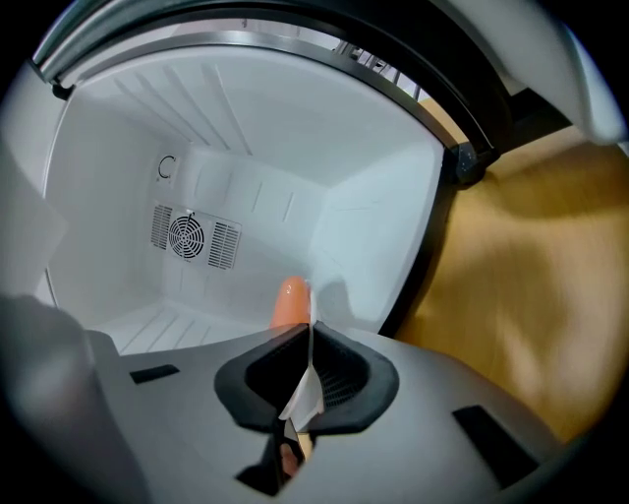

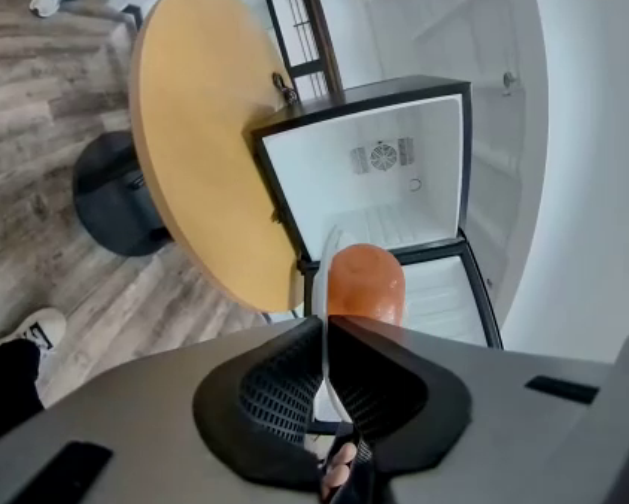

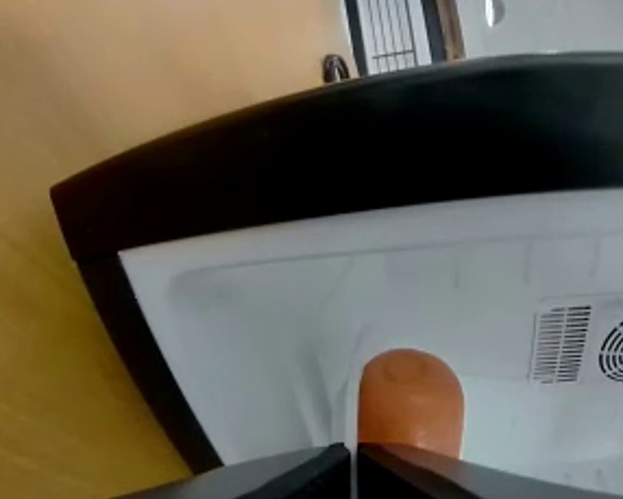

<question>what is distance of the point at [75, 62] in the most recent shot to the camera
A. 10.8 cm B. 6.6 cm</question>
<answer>A</answer>
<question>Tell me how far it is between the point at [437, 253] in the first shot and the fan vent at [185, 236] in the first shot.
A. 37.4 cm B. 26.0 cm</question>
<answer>A</answer>
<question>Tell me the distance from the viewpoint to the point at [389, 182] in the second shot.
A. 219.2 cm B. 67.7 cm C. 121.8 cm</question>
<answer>B</answer>
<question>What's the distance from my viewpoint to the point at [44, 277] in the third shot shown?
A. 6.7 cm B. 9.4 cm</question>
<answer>B</answer>
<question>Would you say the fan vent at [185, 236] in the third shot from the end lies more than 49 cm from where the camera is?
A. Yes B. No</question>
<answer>B</answer>
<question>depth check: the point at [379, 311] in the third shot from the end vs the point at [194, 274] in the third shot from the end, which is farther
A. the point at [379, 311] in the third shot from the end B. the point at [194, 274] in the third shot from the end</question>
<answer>B</answer>
